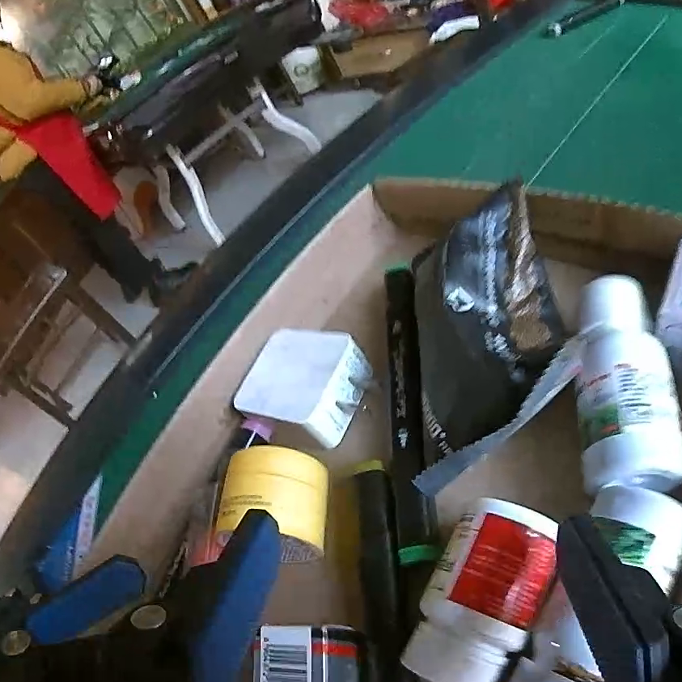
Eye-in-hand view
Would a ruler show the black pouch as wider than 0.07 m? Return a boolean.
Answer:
False
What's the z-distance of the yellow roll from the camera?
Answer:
The distance from the camera to the yellow roll is 0.160 m.
